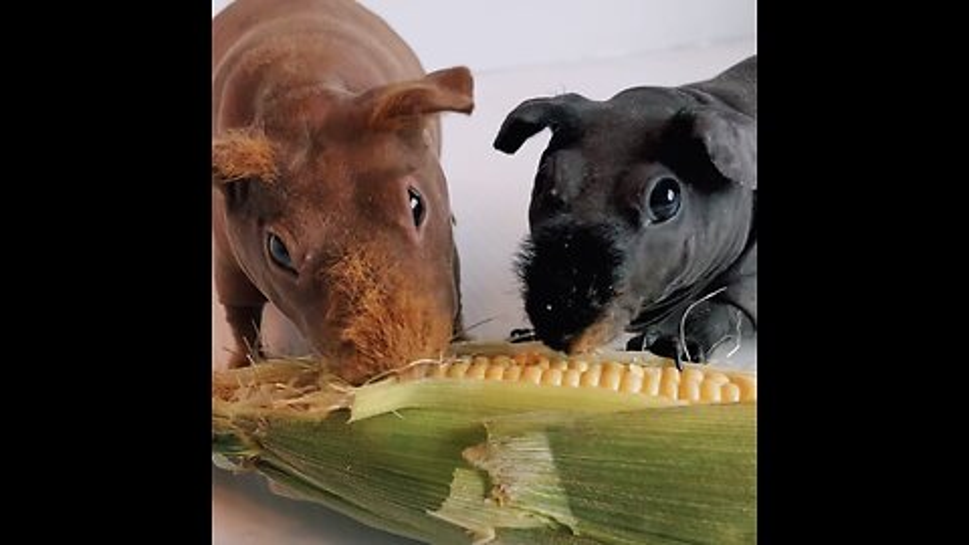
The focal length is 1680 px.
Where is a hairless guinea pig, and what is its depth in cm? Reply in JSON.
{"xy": [644, 214], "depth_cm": 41.1}
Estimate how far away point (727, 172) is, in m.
0.412
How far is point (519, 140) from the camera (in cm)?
43.4
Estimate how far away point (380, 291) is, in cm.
40.1
